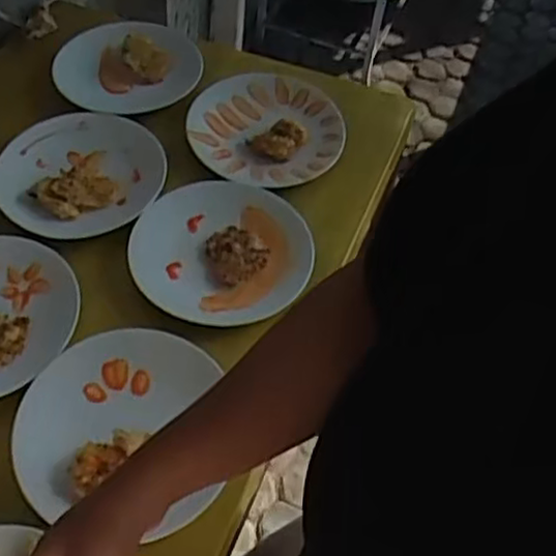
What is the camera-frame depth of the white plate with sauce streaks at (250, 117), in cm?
99.9
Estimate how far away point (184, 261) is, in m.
0.83
